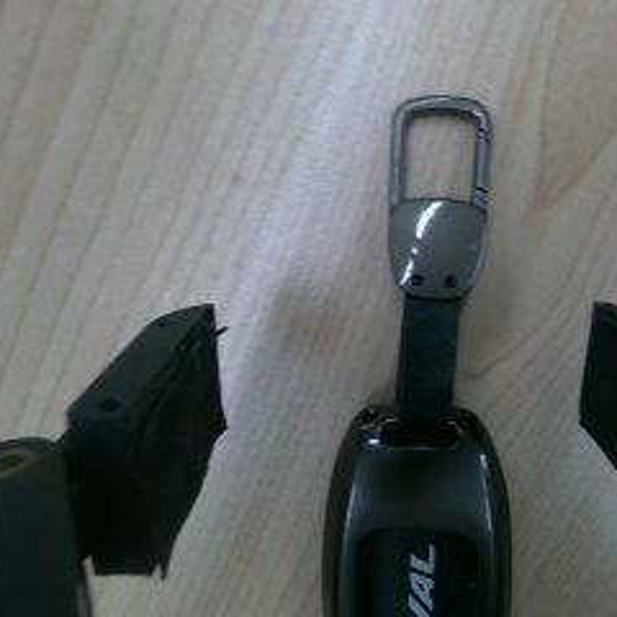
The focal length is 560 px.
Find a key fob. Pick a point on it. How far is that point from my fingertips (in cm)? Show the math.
Where the fingertips would meet: at (389, 345), depth ≈ 11.4 cm
Key fob: at (420, 536), depth ≈ 11.5 cm
Forward = object depth - fingertip depth = 11.5 - 11.4 = 0.1 cm
Right of the fingertips ≈ 0.7 cm
Down from the fingertips ≈ 3.9 cm
Total distance = √(forward² + right² + down²) = √(0.1² + 0.7² + 3.9²) = 4.0 cm
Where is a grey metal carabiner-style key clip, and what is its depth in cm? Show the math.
Position in the image: (438, 224)
Opposite edges: (437, 297), (443, 96)
Apparent size = √((443 - 437)² + (297 - 96)²) = 201 px
Actual size ≈ 4.3 cm
Distance = focal length × actual size / apparent size = 560 × 4.3 / 201 = 12.0 cm
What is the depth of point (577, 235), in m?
0.12
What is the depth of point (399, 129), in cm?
12.1
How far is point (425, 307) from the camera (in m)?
0.12
